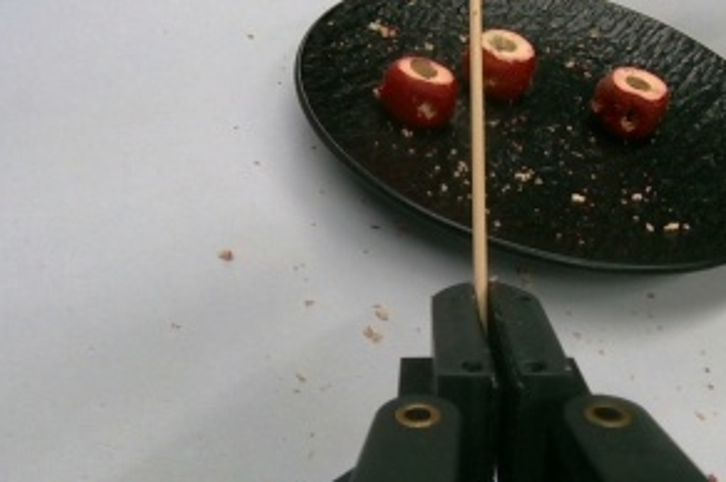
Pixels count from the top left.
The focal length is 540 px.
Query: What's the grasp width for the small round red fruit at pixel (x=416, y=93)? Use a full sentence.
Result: The real-world width of the small round red fruit at pixel (x=416, y=93) is close to 29 millimeters.
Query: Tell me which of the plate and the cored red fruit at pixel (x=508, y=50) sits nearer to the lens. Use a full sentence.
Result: From the camera's viewpoint, the closer of the plate and the cored red fruit at pixel (x=508, y=50) is the plate.
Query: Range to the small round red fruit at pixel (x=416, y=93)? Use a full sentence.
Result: The camera sees the small round red fruit at pixel (x=416, y=93) at a depth of 200 millimeters.
